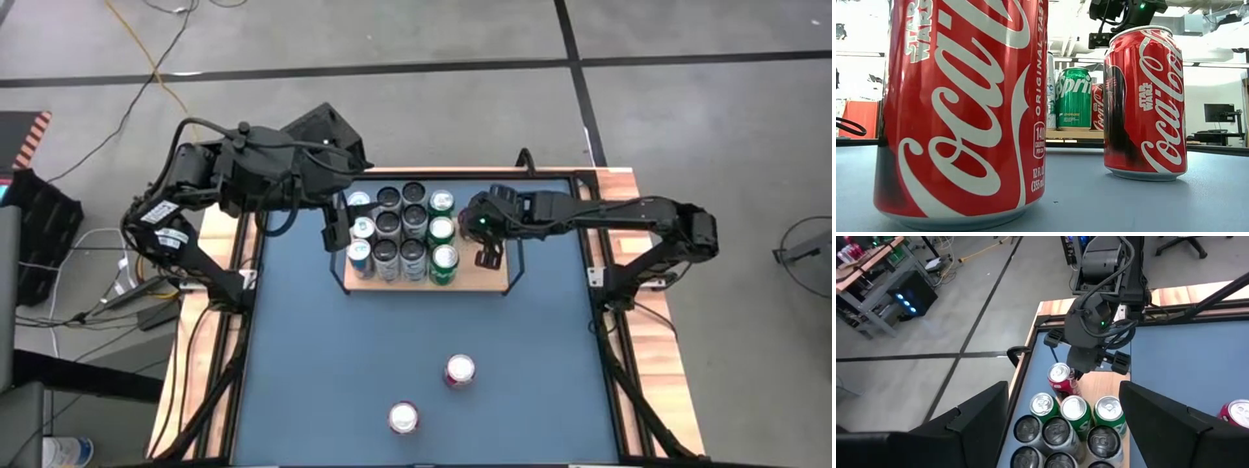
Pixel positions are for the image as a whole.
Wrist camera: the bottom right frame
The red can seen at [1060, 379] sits 19.3 inches from the camera.
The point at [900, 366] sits 87.5 inches from the camera.
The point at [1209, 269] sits 68.4 inches from the camera.
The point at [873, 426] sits 72.1 inches from the camera.
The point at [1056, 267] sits 98.7 inches from the camera.
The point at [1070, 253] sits 94.2 inches from the camera.
